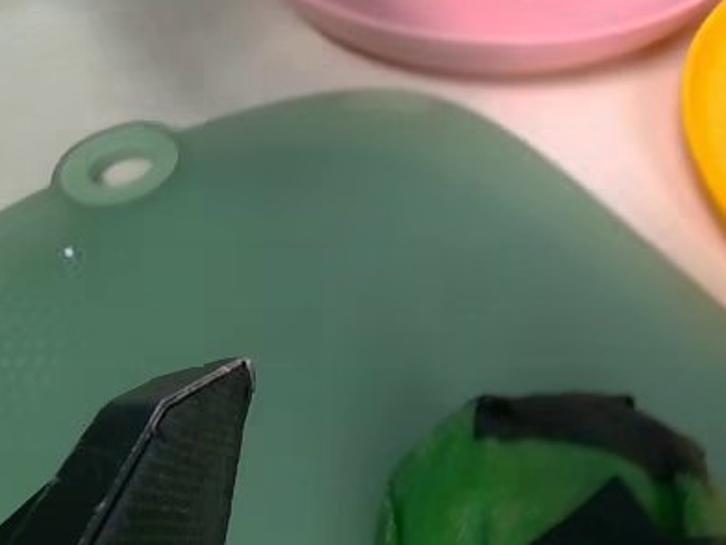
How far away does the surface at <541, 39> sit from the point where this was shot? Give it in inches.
9.2 inches.
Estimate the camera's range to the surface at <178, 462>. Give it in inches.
2.9 inches.
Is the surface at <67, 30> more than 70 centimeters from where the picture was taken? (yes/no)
No.
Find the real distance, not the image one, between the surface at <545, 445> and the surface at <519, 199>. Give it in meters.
0.115 meters.
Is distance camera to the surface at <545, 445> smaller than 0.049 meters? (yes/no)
No.
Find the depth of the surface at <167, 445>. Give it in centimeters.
7.3 centimeters.
